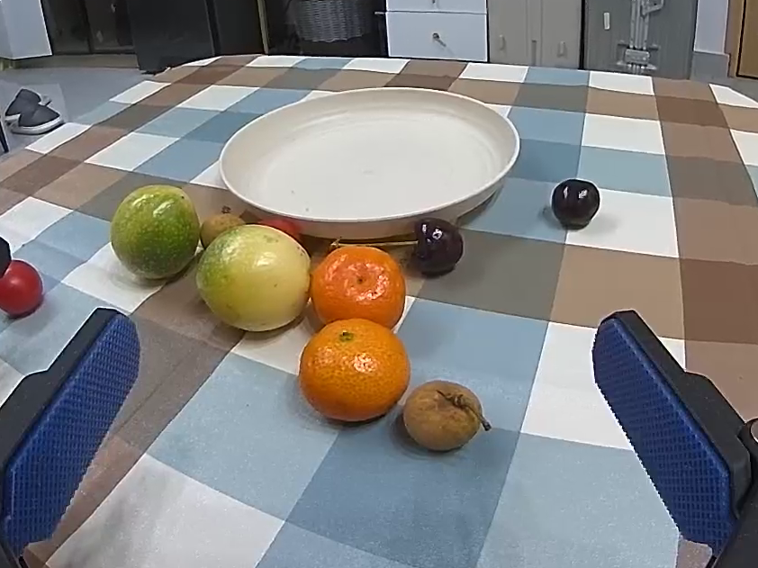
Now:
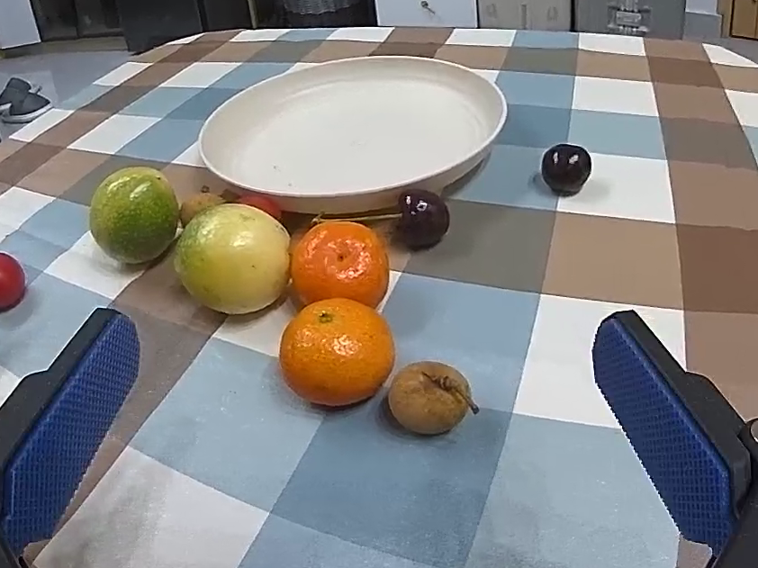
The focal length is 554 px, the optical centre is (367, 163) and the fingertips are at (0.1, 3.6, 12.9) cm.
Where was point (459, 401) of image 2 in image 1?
[471, 418]
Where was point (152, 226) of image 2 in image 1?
[174, 243]
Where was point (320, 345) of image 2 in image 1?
[341, 362]
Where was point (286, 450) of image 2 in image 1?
[302, 462]
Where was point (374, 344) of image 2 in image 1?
[391, 363]
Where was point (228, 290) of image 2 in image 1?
[249, 307]
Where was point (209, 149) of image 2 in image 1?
[229, 171]
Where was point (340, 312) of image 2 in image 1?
[360, 332]
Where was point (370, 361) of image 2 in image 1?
[387, 379]
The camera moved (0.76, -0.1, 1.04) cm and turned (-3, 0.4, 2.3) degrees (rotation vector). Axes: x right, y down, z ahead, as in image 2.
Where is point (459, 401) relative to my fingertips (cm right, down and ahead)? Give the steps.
In image 1: (471, 418)
Lens distortion: too large to triangulate
Depth by eye ≈ 17.1 cm
Right of the camera ≈ 3.1 cm
Down from the camera ≈ 7.9 cm
From the fingertips = (right, down, depth) − fingertips = (3.1, 7.9, 17.1) − (0.1, 3.6, 12.9) = (3.0, 4.3, 4.2) cm
Between the fingers? no
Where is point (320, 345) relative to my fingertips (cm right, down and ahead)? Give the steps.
In image 1: (341, 362)
Lens distortion: small
Corrected for the turn = (341, 362) rotated by (3, -0.4, -2.3) degrees = (345, 331)
Shift in x = 345 − 320 = 25 px
Pixels from centre = 345 − 367 = -22 px
Depth = (focal length × move right − pixels from centre × move ahead) / shift = (554 × 0.76 − (-22) × 1.04) / 25 = (421.04 − (-22.88)) / 25 = 443.92 / 25 = 17.8 cm
Right of the camera ≈ -1.5 cm
Down from the camera ≈ 6.1 cm
From the fingertips = (right, down, depth) − fingertips = (-1.5, 6.1, 17.8) − (0.1, 3.6, 12.9) = (-1.6, 2.5, 4.9) cm
Between the fingers? no
